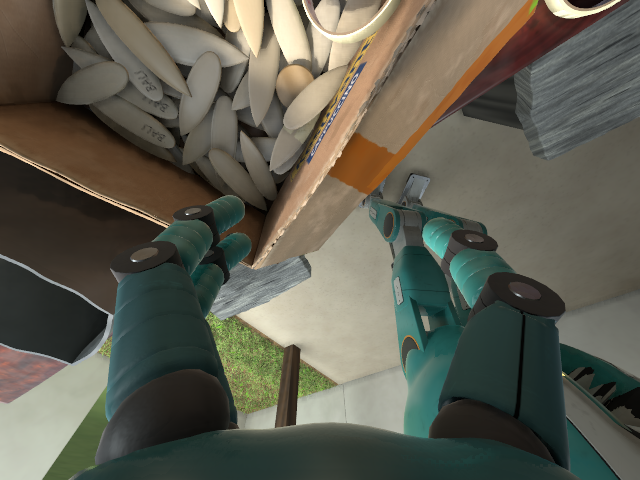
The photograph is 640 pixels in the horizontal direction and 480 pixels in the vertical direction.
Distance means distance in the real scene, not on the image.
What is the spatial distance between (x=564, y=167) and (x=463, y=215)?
0.447 meters

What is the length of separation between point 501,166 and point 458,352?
1297 mm

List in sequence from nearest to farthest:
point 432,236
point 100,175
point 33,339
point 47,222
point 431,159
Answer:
point 432,236
point 100,175
point 47,222
point 33,339
point 431,159

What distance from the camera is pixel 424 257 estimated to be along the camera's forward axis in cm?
58.5

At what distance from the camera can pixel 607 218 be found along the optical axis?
1189mm

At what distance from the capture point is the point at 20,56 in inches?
6.87

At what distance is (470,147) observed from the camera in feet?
3.204

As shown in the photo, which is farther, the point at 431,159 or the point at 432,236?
the point at 431,159

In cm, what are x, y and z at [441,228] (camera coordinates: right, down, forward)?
(6.2, -0.6, 11.4)

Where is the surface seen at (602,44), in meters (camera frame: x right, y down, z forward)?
(0.540, -0.374, 0.431)

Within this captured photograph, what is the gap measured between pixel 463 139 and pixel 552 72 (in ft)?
1.734

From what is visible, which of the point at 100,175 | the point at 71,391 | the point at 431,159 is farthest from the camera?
the point at 71,391

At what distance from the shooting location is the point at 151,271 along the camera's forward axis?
63 mm

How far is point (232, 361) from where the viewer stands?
6.344ft

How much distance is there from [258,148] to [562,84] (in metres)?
0.651

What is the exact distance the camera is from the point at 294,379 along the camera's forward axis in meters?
1.655

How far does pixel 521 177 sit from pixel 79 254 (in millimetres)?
1476

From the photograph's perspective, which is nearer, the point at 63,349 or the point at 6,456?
the point at 63,349

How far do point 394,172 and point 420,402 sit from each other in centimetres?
89.9

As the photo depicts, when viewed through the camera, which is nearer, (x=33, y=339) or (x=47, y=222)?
(x=47, y=222)

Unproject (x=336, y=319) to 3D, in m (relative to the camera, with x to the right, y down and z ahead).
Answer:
(0.122, 0.586, 1.665)

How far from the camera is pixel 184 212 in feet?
0.326

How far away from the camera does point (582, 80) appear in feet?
1.522
